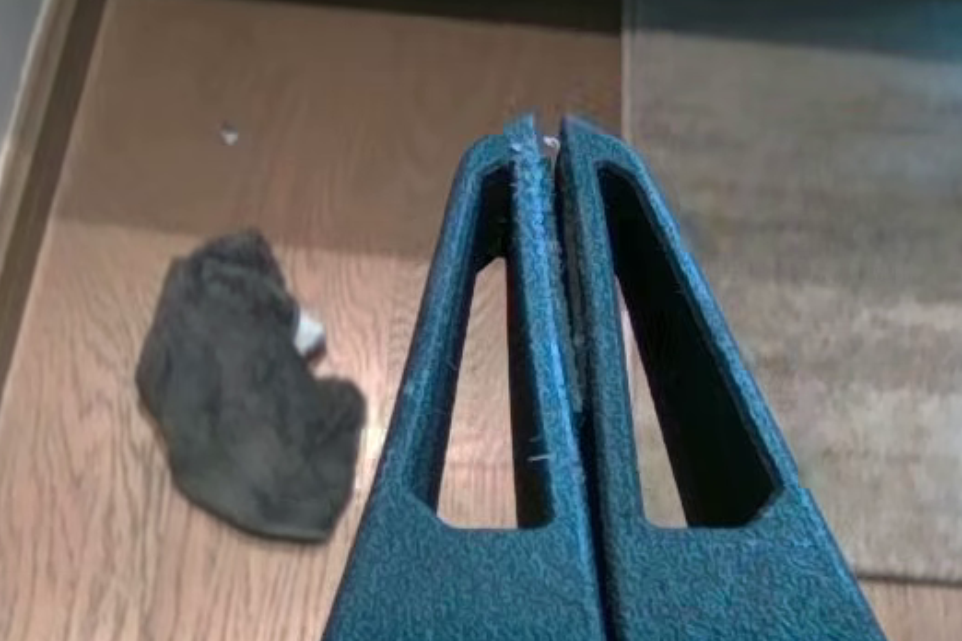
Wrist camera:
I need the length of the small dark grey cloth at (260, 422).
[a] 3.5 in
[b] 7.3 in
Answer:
b
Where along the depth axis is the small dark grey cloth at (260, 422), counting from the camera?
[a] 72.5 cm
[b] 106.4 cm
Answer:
a
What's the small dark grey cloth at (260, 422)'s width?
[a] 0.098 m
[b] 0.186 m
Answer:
a
